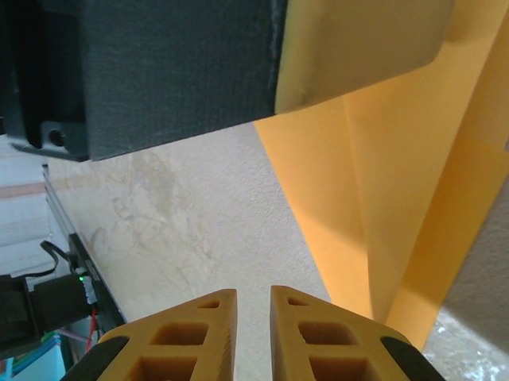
> Estimate the sideways and vertical offset of the sheet seen at (397, 198) from the gripper's line of sight. I need it in centimetres. Positive means right and up.
(4.4, 2.6)
> Is the sheet seen at (397, 198) beyond where the jaws end up after a 4 centimetres advance along their pointing direction? (Y/N)
N
